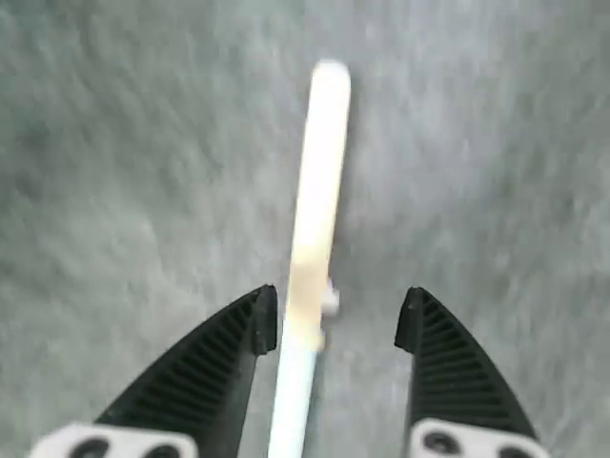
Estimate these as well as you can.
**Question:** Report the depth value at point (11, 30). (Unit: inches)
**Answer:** 4.8

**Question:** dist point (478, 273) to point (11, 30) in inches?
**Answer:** 6.4

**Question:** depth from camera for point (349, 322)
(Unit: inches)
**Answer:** 5.9

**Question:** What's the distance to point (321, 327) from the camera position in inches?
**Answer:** 5.9

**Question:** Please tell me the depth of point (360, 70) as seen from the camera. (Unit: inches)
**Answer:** 5.1

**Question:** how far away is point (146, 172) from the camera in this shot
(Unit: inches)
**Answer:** 5.3

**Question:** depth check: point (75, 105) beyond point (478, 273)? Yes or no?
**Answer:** no

